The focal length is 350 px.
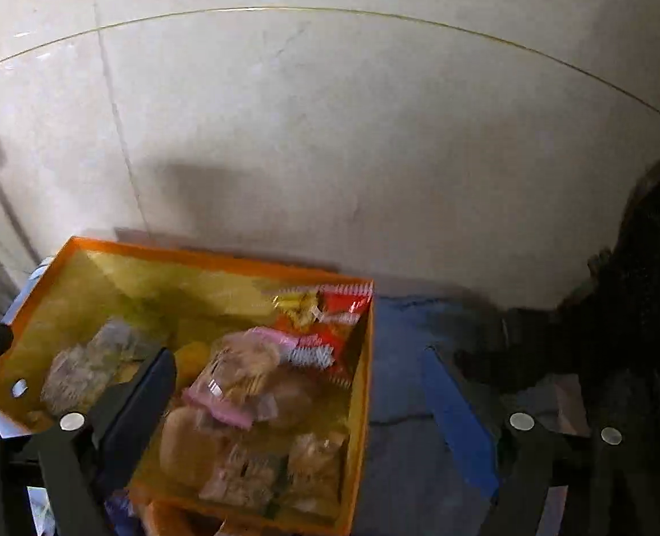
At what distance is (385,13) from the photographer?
195 millimetres

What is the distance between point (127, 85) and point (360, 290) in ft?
0.91

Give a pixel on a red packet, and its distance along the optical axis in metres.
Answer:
[326, 318], 0.303 metres

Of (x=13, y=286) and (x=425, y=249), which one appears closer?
(x=425, y=249)

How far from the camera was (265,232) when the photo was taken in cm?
35.6

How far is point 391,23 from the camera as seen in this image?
200mm

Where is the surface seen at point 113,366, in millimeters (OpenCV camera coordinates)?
(-212, 101, 293)

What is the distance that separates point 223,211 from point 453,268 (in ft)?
0.81

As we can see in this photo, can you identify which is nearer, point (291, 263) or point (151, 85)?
point (151, 85)

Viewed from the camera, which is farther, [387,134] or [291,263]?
[291,263]

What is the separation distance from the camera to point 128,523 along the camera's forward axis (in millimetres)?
202

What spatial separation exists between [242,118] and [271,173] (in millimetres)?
58

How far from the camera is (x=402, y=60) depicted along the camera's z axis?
0.718 feet

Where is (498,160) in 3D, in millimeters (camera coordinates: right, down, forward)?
(145, -89, 267)

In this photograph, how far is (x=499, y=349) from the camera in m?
0.30

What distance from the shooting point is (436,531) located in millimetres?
254

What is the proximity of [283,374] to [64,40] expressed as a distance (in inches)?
15.35

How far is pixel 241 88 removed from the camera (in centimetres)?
24.6
